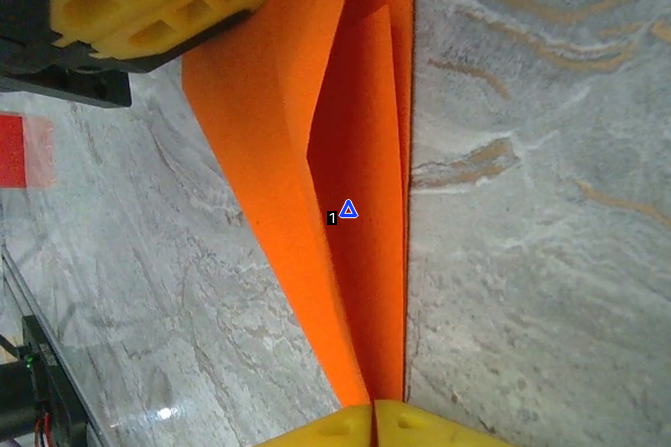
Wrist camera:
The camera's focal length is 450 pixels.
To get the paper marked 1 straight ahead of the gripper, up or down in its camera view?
up
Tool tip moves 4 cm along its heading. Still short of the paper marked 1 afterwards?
no
